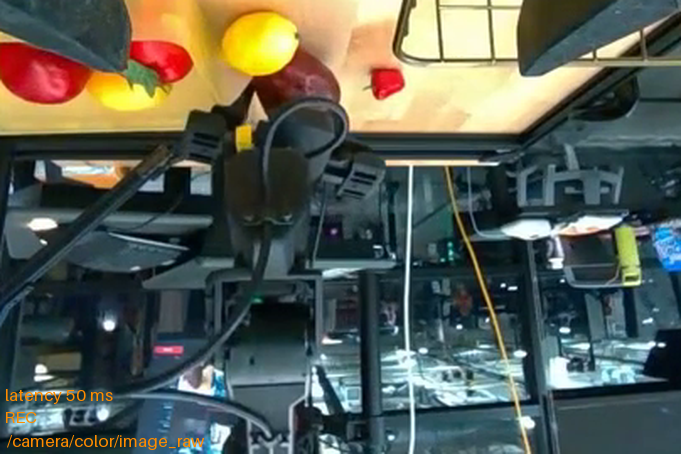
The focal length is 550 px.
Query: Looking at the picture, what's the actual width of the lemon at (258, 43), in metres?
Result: Looks like 0.063 m.
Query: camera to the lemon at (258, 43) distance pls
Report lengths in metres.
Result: That's 0.446 m.
